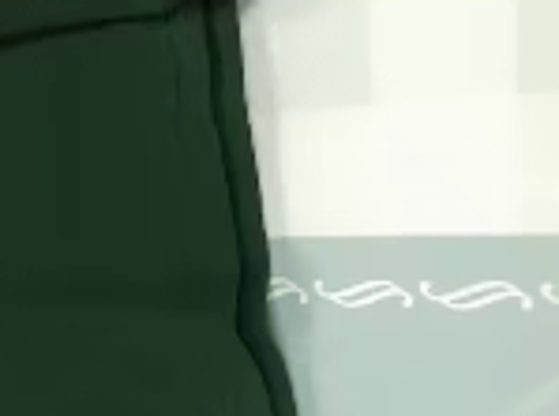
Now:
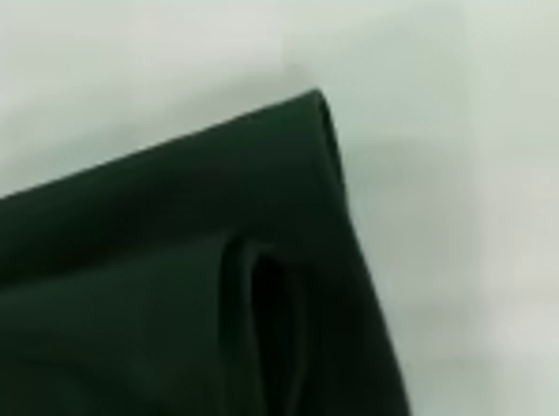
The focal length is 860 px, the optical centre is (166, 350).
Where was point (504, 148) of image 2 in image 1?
out of view
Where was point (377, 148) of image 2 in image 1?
out of view
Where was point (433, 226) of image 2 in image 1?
out of view
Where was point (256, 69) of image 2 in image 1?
out of view
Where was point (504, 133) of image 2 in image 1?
out of view
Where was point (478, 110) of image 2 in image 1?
out of view
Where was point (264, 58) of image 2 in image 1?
out of view
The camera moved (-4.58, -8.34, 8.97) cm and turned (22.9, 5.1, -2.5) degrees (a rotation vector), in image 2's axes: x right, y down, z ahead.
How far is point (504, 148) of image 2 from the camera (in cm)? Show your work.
Match in image 1: out of view, so can't triangulate
Depth ≈ 18.6 cm
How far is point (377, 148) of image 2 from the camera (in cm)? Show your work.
Match in image 1: out of view, so can't triangulate
Depth ≈ 19.7 cm
